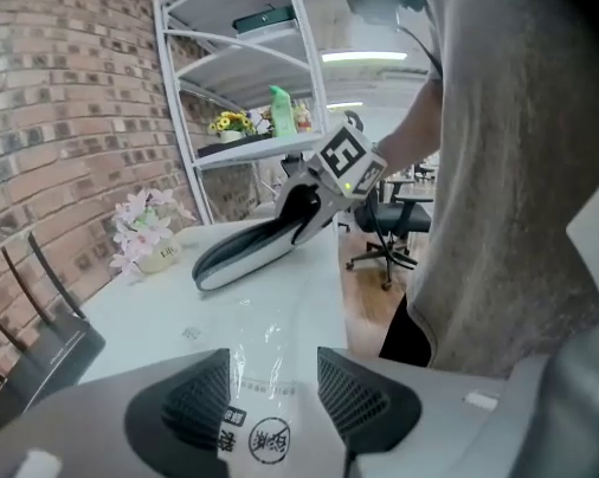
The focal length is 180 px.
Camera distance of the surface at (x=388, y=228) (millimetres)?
1254

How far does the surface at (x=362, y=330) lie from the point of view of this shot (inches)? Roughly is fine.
39

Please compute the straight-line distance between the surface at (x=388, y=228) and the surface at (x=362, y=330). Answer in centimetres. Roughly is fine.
72

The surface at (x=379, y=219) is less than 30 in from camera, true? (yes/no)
no

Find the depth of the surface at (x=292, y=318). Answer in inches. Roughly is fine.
9

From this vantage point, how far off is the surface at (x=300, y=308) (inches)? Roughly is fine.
9

